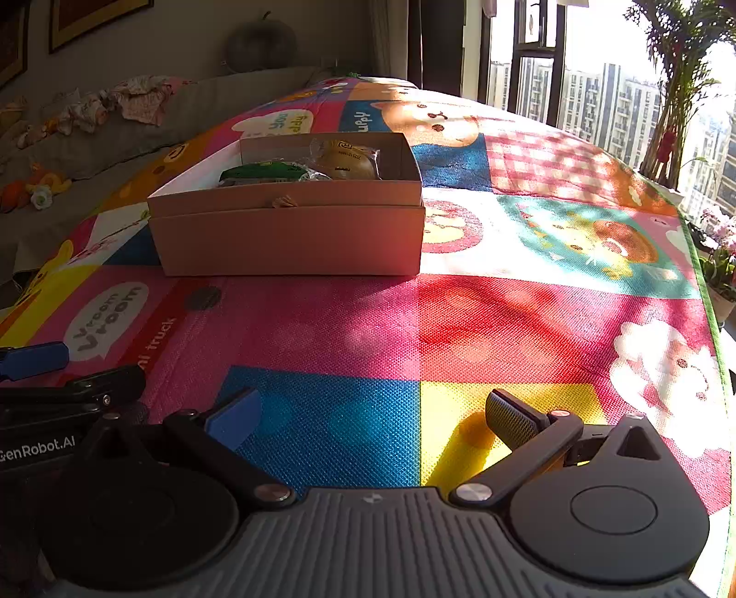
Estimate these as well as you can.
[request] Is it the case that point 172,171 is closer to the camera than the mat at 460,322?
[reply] no
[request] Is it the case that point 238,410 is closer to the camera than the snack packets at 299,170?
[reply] yes
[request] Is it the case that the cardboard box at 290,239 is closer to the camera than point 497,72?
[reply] yes
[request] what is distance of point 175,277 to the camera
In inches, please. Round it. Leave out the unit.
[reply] 9
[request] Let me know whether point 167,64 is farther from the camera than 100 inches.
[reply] no
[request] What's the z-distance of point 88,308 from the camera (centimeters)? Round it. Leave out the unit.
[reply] 21
